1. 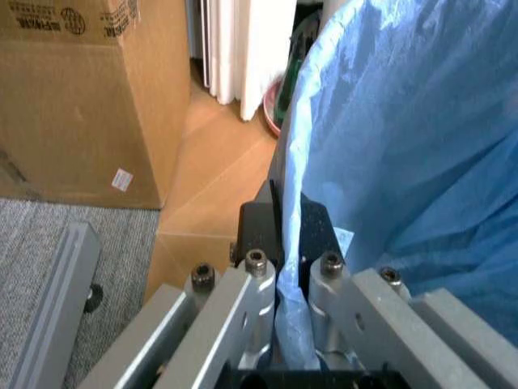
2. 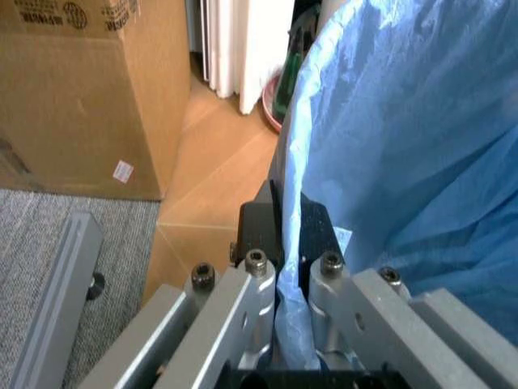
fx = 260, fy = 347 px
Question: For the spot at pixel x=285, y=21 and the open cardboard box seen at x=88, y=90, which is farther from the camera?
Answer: the spot at pixel x=285, y=21

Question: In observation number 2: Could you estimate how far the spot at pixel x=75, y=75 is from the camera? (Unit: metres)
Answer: 0.390m

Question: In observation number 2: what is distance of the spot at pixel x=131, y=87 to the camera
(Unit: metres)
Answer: 0.407m

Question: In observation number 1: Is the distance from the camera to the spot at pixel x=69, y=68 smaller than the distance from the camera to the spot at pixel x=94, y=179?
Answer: yes

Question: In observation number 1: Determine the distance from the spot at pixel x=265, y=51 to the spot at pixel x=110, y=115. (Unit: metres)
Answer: 0.396m

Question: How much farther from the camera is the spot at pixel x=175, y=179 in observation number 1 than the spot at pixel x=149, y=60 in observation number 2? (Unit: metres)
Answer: 0.172m

